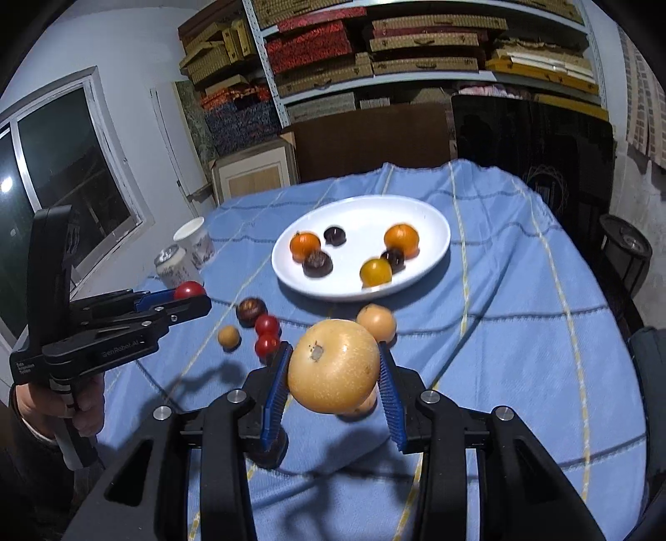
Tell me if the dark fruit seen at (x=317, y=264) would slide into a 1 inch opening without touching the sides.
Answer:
nope
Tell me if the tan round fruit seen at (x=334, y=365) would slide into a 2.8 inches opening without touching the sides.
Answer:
yep
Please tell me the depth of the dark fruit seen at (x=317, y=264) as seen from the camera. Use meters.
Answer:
0.339 meters
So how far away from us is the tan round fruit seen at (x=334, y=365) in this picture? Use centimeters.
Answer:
9.8 centimeters
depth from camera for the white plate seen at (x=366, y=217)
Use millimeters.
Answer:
442 millimeters
